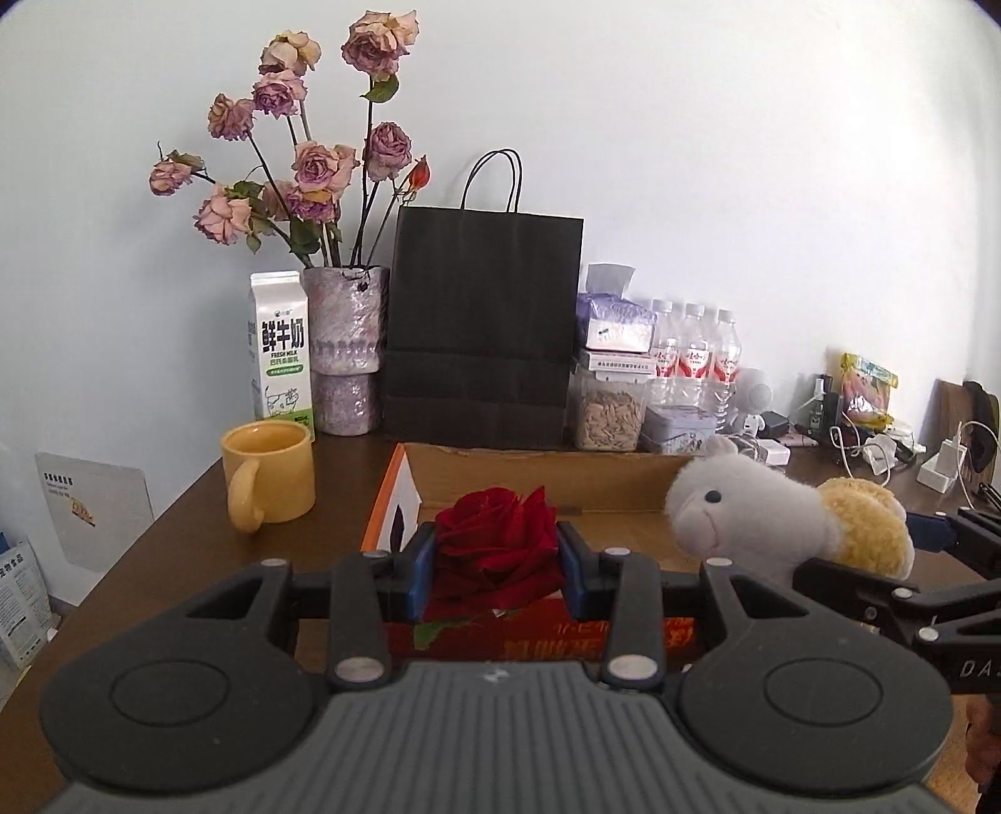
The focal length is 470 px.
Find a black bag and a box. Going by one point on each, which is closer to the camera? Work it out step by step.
Black bag: at (481, 287), depth ≈ 61.3 cm
Box: at (610, 496), depth ≈ 49.2 cm
Compare the depths: 49.2 < 61.3
Closer: box
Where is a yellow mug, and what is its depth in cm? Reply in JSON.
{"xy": [266, 456], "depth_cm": 39.3}
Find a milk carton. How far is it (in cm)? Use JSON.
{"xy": [279, 323], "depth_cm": 54.7}
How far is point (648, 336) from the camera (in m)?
0.621
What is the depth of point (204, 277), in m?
0.671
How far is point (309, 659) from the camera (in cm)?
26.5
